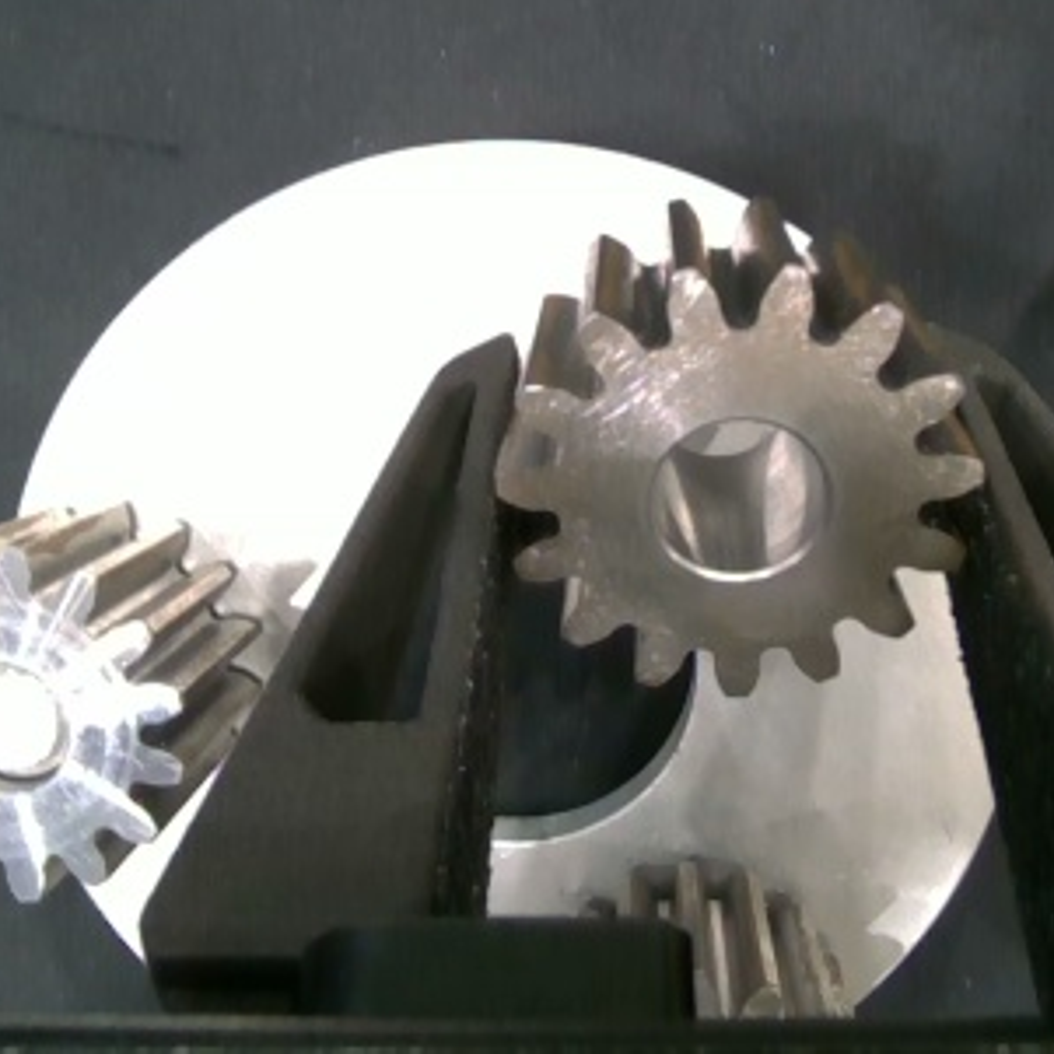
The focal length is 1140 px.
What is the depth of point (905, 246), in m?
0.150
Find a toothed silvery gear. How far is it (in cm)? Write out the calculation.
Position in the image: (642, 456)
Edge pixels: (547, 308), (910, 622)
Size in pixels = sqrt((910 - 547)^2 + (622 - 308)^2) = 480 px
Actual size: about 4.2 cm
Depth = focal length * actual size / size in pixels = 1140 * 4.2 / 480 = 10.0 cm
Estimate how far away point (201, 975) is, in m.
0.063
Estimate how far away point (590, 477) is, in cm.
9.5
